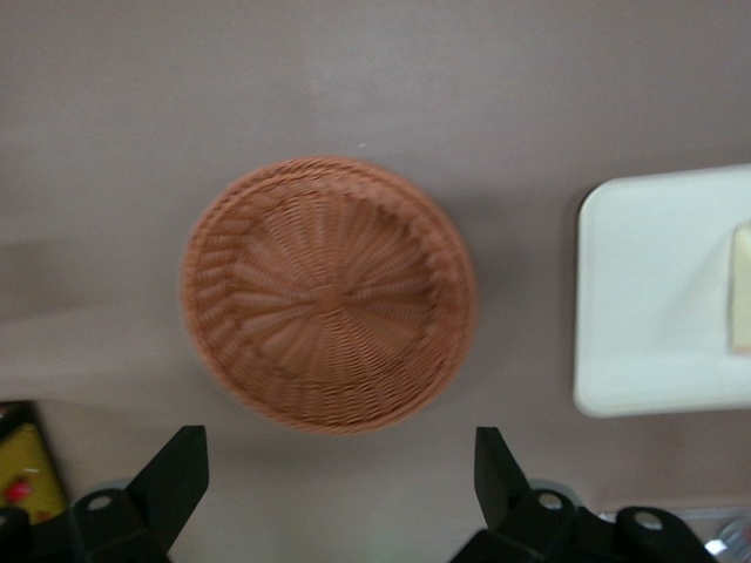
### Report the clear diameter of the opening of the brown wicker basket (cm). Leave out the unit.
27

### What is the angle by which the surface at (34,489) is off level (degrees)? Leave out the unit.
89

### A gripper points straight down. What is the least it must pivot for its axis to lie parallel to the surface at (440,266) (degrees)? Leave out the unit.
31

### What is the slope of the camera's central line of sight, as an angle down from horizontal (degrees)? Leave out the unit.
72

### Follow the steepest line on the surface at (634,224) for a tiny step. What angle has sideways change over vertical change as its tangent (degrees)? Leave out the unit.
89

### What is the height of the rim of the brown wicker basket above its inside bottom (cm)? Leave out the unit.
5

